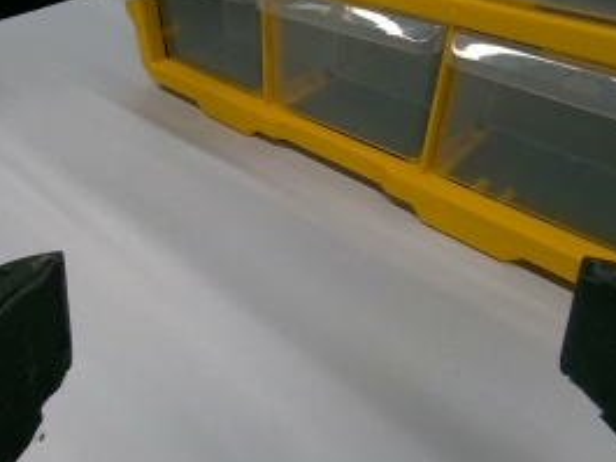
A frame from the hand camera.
<question>How far does the surface at (412, 261) lie from the point of view of this shot? A rough figure will do. Reply in plain English.</question>
<answer>Its depth is about 27 centimeters.</answer>
<question>depth of the surface at (493, 49)
A rough figure will do. Reply in plain English.</question>
<answer>23 centimeters from the camera.</answer>
<question>How far does the surface at (449, 421) sit from the surface at (305, 45)? A rough figure will do. Reply in plain English.</question>
<answer>Straight line: 22 centimeters.</answer>
<question>Find the distance between the surface at (519, 168) and the camera. A rough figure will do. Reply in plain English.</question>
<answer>Around 26 centimeters.</answer>
<question>Give an estimate of the distance between the surface at (445, 416) and the surface at (519, 168). A rough figure will do. Reply in plain English.</question>
<answer>That's roughly 13 centimeters.</answer>
<question>Tell me if the surface at (305, 45) is farther away than the surface at (449, 421).</question>
<answer>yes</answer>
<question>Which has the lower depth value, the surface at (94, 263) or the surface at (445, 416)? Reply in plain English.</question>
<answer>That would be the surface at (445, 416).</answer>
